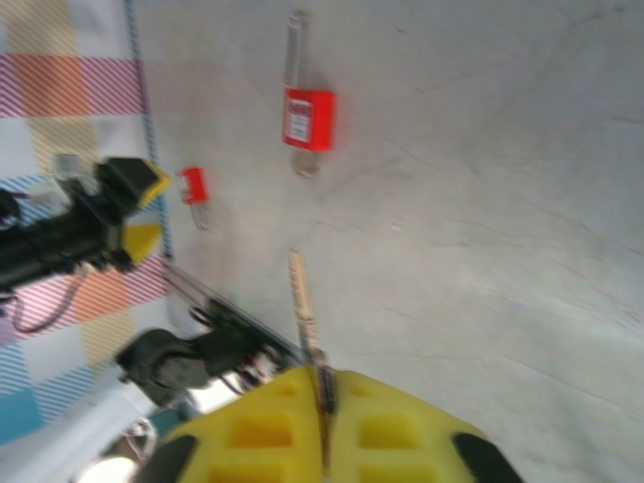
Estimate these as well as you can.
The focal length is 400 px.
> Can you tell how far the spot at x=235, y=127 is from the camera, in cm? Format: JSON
{"result_cm": 43.6}
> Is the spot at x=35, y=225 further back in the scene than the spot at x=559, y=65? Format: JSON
{"result": true}
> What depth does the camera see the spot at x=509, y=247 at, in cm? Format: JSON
{"result_cm": 22.8}
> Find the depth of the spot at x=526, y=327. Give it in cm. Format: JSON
{"result_cm": 23.0}
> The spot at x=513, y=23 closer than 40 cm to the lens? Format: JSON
{"result": true}
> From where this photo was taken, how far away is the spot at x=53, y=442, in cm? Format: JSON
{"result_cm": 39.1}
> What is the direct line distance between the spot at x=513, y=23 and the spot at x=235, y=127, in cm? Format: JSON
{"result_cm": 30.4}
